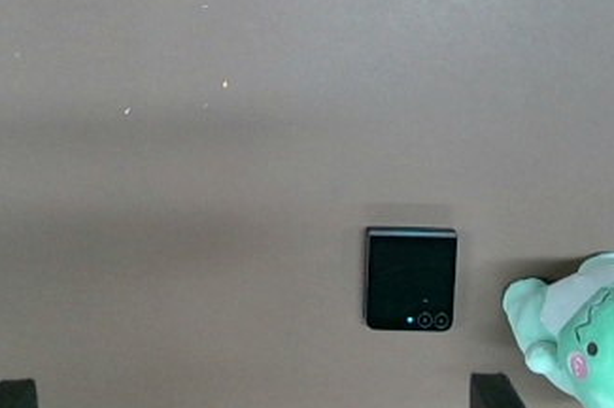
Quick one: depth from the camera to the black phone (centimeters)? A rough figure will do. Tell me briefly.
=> Around 58 centimeters.
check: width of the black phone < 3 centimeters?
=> No.
